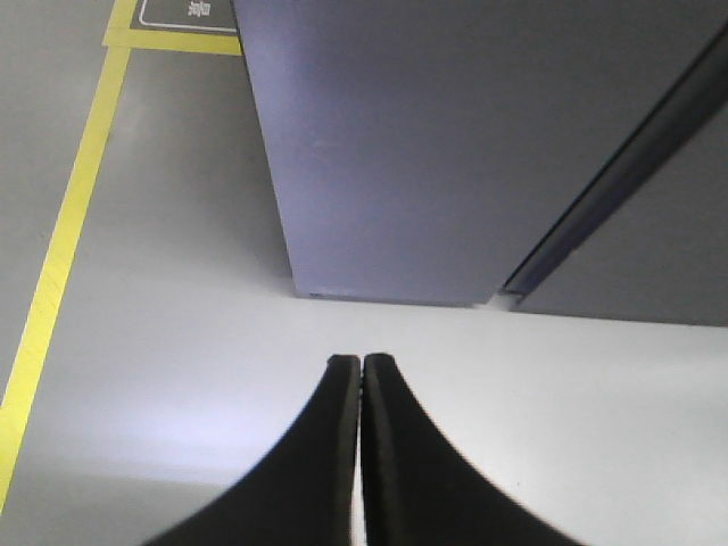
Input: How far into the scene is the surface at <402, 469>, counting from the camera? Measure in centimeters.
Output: 7.6
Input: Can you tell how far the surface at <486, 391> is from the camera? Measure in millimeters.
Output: 1052
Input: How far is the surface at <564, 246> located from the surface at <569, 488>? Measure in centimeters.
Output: 44.7
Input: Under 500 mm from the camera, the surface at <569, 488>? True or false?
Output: false
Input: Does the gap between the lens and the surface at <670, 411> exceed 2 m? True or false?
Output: false
